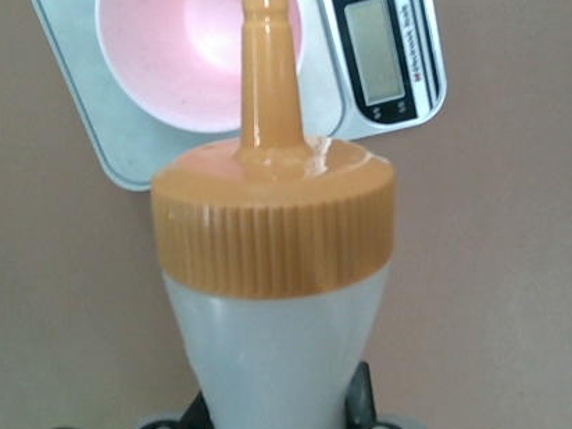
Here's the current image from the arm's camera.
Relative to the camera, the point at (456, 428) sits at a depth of 41 cm.
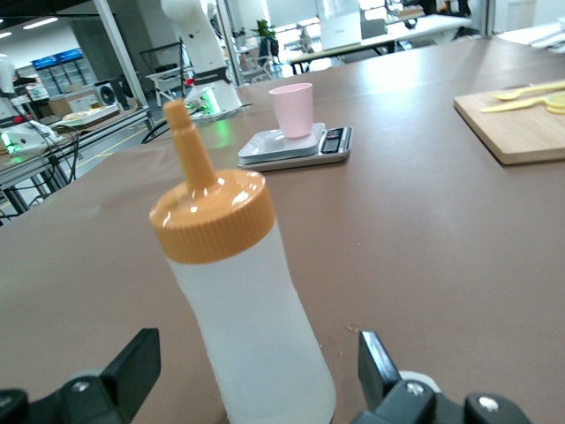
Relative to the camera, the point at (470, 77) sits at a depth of 90 cm.
